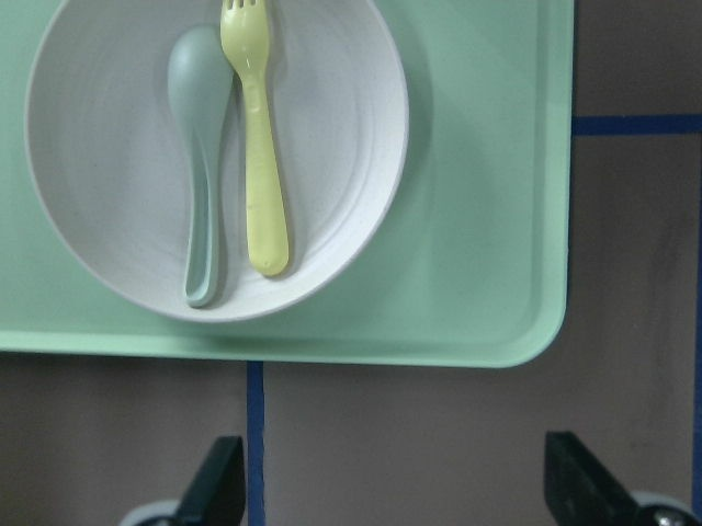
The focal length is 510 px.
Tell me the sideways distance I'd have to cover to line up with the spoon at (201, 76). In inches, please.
4 inches to the left, approximately.
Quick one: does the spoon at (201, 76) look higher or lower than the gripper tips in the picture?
In the picture, the spoon at (201, 76) appears higher than the gripper tips.
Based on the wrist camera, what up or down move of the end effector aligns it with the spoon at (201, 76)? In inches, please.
Roughly 6 inches up.
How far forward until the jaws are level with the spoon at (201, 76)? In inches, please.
Approximately 5 inches.
